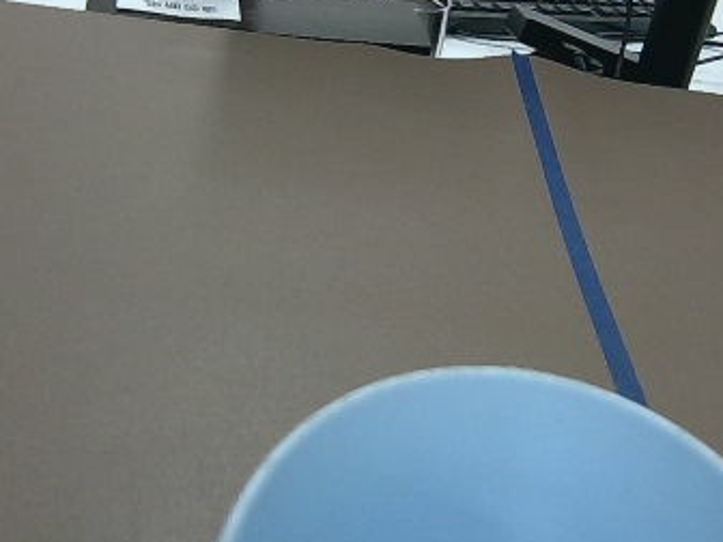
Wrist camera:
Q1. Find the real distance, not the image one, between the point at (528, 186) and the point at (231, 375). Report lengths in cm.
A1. roughly 18.9 centimeters

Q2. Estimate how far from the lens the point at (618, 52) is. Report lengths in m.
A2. roughly 0.708 meters

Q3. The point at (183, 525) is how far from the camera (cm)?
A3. roughly 28.2 centimeters

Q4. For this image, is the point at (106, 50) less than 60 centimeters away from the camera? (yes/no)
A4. yes

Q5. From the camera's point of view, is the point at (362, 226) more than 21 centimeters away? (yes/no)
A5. yes

